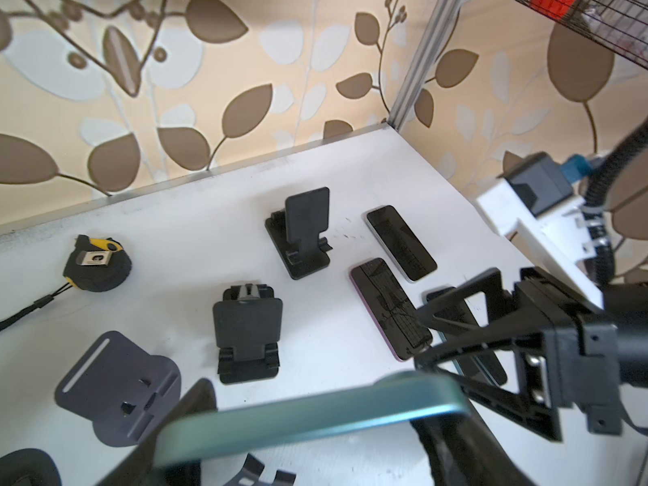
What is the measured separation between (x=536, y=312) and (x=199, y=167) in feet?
1.729

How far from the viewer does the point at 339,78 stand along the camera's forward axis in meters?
0.555

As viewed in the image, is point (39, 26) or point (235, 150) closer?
point (39, 26)

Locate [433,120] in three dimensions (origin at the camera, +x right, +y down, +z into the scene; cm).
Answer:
(28.0, -29.4, 69.4)

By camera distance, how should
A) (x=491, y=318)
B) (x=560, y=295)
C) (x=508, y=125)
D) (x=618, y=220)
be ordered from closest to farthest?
(x=560, y=295), (x=491, y=318), (x=618, y=220), (x=508, y=125)

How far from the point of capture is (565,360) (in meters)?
0.141

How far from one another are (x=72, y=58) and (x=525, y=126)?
734 millimetres

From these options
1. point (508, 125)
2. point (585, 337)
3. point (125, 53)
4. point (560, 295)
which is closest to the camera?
point (585, 337)

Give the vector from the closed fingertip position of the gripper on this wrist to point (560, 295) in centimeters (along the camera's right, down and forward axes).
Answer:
(14.8, -2.0, 7.4)

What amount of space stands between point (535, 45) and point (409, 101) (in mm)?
266

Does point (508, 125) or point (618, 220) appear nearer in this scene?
point (618, 220)

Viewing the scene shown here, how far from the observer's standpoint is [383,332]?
39.5cm

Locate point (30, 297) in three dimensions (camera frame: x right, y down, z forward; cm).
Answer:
(-35.8, 6.2, 32.5)

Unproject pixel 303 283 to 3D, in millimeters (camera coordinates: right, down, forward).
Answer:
(-31, 58, 417)

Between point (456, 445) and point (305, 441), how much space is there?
0.143ft

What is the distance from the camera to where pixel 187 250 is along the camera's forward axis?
404 millimetres

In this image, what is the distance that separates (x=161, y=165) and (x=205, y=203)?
0.326 ft

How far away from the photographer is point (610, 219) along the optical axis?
1.620ft

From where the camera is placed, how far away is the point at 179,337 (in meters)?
0.338

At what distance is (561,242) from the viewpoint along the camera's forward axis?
6.86 inches

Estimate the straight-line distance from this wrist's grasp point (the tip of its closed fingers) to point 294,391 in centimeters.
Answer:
27.2

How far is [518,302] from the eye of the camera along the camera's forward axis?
0.201m

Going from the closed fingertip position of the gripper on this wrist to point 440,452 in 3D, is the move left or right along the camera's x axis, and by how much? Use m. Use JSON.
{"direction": "right", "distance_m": 0.037}

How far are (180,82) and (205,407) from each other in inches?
17.25

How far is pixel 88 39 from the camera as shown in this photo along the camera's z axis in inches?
11.85

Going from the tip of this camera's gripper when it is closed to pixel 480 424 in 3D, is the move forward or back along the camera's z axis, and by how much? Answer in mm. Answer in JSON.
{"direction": "back", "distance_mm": 22}

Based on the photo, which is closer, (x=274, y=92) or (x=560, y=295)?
(x=560, y=295)
